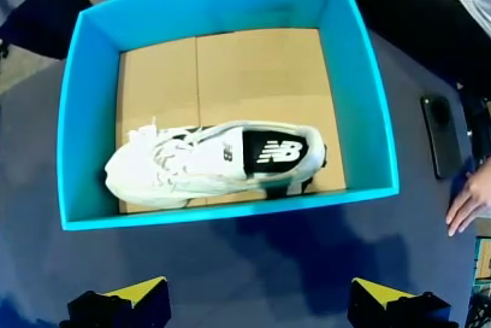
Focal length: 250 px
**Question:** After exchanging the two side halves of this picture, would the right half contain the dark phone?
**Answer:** no

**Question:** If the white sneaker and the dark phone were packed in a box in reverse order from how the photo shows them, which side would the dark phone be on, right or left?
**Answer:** left

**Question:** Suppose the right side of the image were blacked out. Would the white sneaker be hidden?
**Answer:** no

